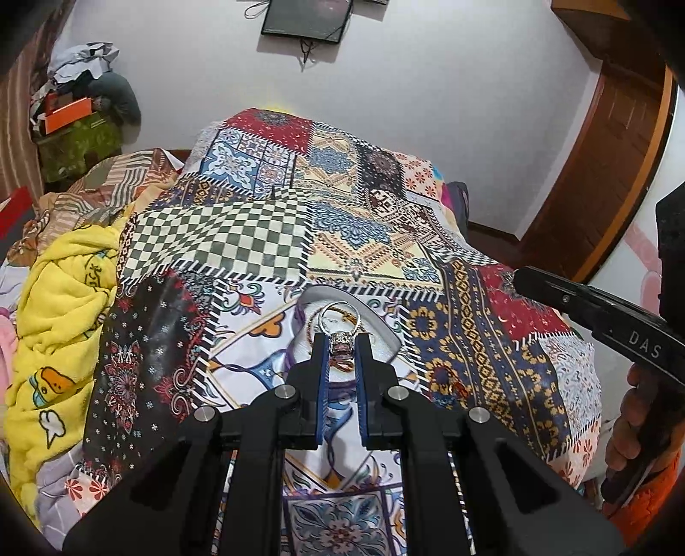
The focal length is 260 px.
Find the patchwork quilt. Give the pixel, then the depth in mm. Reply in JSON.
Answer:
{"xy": [266, 239], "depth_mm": 286}

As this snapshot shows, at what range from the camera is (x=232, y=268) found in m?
0.259

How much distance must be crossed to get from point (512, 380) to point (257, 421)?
0.293m

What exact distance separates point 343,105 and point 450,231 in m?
1.009

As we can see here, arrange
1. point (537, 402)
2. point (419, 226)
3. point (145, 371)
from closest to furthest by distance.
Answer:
point (145, 371)
point (537, 402)
point (419, 226)

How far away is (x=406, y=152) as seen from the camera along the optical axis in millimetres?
1443

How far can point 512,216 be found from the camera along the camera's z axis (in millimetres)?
1852

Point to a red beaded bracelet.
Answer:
[450, 385]

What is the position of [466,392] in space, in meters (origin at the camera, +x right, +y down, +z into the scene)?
(0.127, 0.121, 0.231)

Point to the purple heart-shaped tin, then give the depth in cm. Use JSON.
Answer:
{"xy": [388, 331], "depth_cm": 23.0}

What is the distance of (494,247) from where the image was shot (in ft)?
6.009

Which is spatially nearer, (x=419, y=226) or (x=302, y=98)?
(x=419, y=226)

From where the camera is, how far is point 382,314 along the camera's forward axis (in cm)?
28.6

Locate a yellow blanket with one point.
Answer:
[60, 308]

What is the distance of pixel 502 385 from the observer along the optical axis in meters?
0.243

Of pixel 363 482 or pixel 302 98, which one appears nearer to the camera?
pixel 363 482

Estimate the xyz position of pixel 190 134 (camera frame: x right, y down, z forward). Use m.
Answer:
(-0.874, -0.809, 1.156)

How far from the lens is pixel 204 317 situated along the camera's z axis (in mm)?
217

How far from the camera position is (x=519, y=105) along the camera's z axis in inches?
46.10

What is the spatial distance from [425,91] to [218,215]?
4.663ft

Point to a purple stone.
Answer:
(341, 338)

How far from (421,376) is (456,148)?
1630 mm

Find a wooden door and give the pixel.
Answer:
(608, 162)
